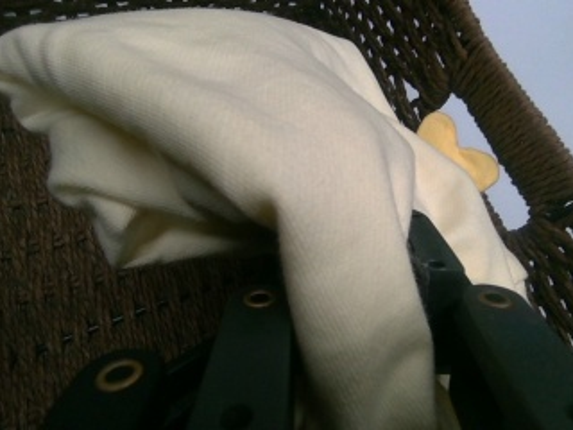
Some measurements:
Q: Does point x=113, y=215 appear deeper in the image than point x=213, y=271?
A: No
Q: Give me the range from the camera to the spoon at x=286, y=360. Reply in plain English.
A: I don't see any spoon in this image.
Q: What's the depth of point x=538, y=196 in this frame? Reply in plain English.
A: It's about 16.4 cm away.
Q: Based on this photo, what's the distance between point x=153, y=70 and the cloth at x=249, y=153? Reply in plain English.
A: Just about 2.3 cm.
